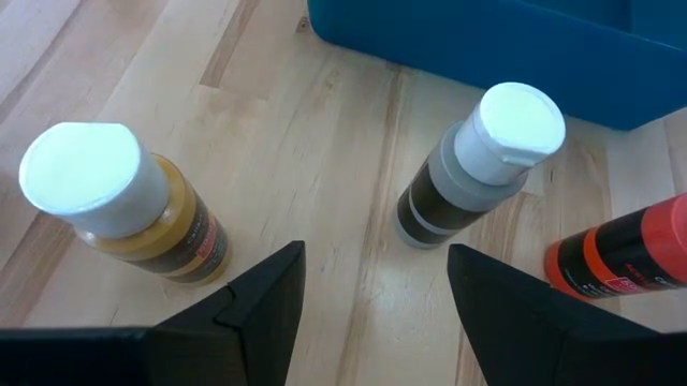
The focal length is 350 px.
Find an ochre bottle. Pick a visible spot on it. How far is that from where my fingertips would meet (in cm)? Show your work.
Where the fingertips would meet: at (378, 257), depth ≈ 11.0 cm
Ochre bottle: at (113, 188), depth ≈ 8.2 cm
Forward = object depth - fingertip depth = 8.2 - 11.0 = -2.8 cm
Right of the fingertips ≈ -6.6 cm
Down from the fingertips ≈ -2.1 cm
Straight-line distance = sqrt(forward^2 + right^2 + down^2) = sqrt((-2.8)^2 + (-6.6)^2 + (-2.1)^2) = 7.5 cm
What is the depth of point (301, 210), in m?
0.189
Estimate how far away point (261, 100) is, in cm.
21.2
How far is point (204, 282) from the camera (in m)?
0.167
